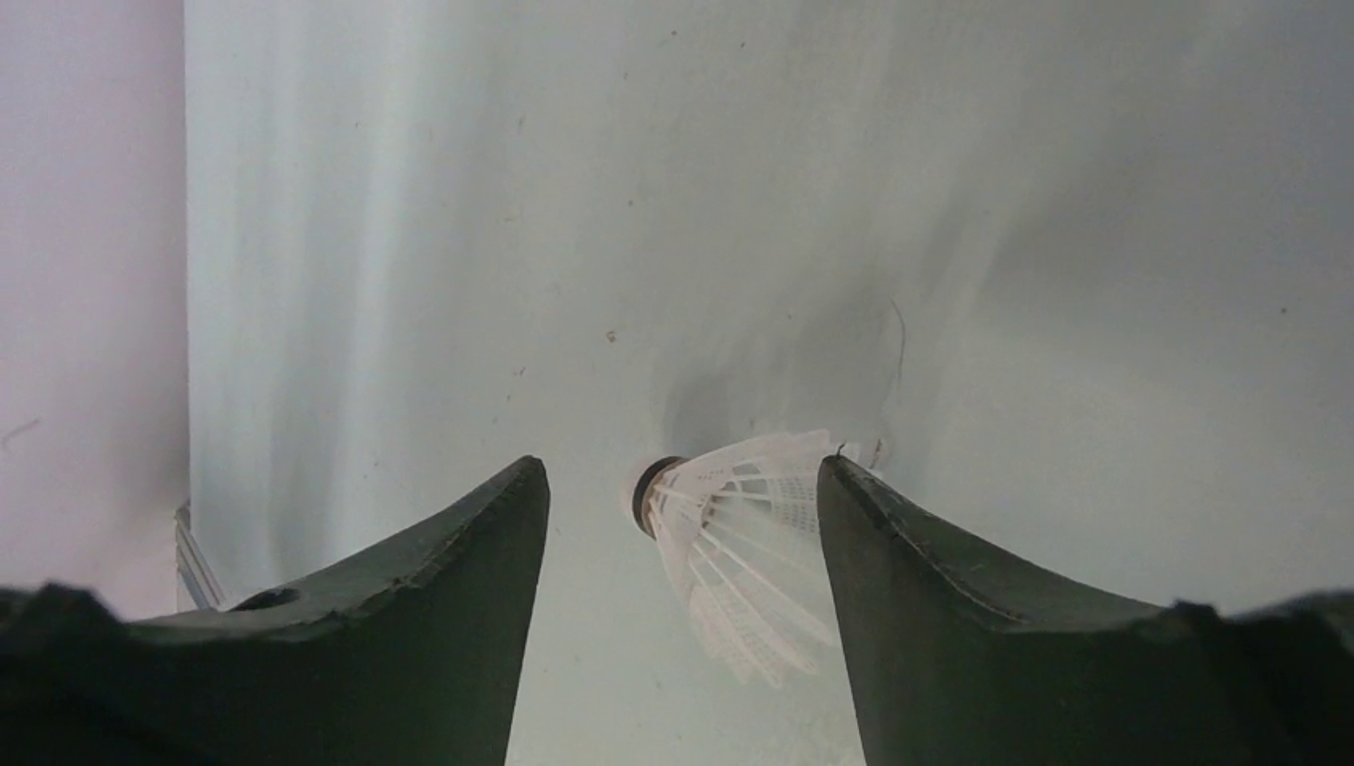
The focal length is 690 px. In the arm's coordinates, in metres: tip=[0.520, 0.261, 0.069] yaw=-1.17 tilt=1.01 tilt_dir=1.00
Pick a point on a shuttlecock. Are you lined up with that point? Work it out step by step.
Shuttlecock: pixel (749, 549)
Where the gripper would land if lowered straight down: (821, 429)
Offset right in the picture ≈ -0.025 m
Offset up in the picture ≈ -0.041 m
Picture right, in the arm's axes = (cos(yaw), sin(yaw)) = (cos(-1.17), sin(-1.17)) = (0.390, -0.921)
Picture up, in the arm's axes = (-sin(yaw), cos(yaw)) = (0.921, 0.390)
Move = offset right × picture right + offset up × picture up = -0.025 × (0.390, -0.921) + (-0.041) × (0.921, 0.390) = (-0.048, 0.007) m
New position = tip + move = (0.520, 0.261) + (-0.048, 0.007) = (0.472, 0.268) m
Length of the move = √((-0.048)² + 0.007²) = 0.049 m
Lined up (within 0.02 m)? 0.049 ≥ 0.02, so no
